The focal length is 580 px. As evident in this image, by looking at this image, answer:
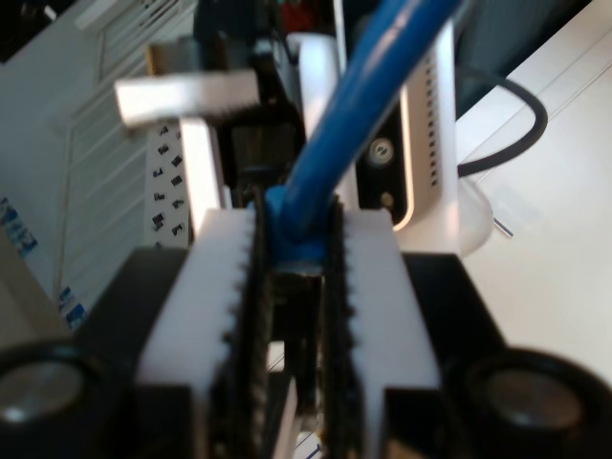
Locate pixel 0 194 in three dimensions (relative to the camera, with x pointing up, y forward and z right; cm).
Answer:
(16.7, 298.3, -158.7)

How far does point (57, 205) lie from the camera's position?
2926 millimetres

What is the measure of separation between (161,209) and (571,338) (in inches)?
77.58

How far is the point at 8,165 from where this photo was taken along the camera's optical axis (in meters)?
3.012

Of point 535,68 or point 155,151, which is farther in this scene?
point 155,151

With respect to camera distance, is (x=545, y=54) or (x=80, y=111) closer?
(x=545, y=54)

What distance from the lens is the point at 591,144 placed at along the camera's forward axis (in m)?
1.605

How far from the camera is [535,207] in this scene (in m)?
1.581

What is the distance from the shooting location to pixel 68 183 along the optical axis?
293.5 cm

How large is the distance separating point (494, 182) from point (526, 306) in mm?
347

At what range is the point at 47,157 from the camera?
297.8cm

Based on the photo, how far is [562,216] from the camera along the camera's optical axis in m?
1.567

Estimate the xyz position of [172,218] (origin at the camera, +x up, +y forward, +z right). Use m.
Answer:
(0.043, 2.821, -0.678)

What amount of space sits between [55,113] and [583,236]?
2.575m

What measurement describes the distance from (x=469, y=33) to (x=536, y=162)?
495 millimetres

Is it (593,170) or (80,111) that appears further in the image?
(80,111)

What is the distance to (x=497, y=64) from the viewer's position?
1.584 meters

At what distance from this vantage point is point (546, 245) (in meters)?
1.554

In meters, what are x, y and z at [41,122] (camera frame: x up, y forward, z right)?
(0.537, 3.011, -1.391)

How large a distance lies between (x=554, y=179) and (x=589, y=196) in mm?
100

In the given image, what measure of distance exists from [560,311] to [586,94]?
0.617 m
